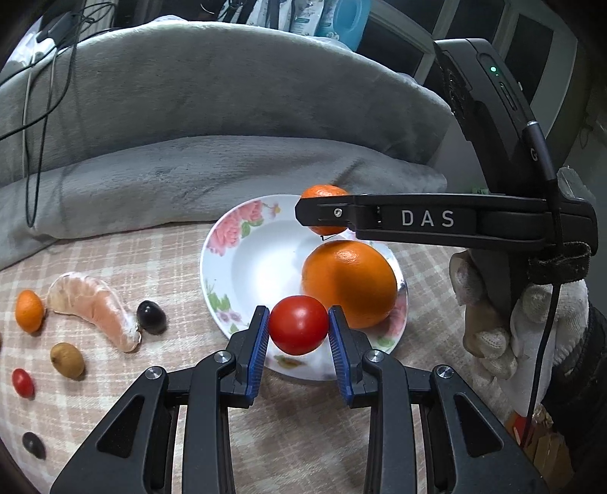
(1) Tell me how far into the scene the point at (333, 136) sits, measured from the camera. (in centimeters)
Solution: Roughly 27.4 cm from the viewpoint.
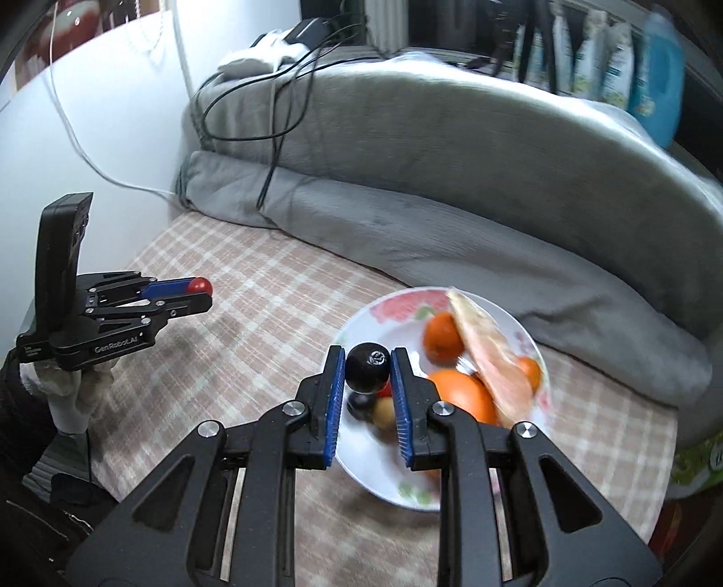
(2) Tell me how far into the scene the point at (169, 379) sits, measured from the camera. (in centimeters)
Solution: Roughly 22.7 cm from the viewpoint.
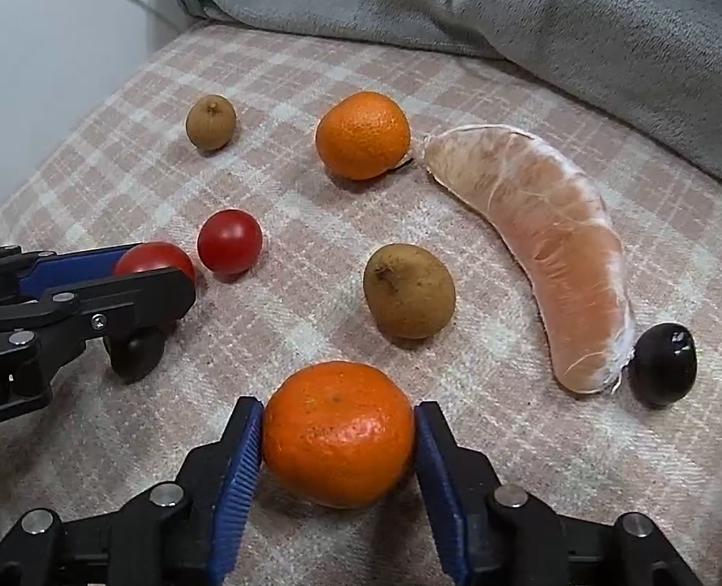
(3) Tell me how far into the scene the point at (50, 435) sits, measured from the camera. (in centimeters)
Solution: Roughly 14.6 cm from the viewpoint.
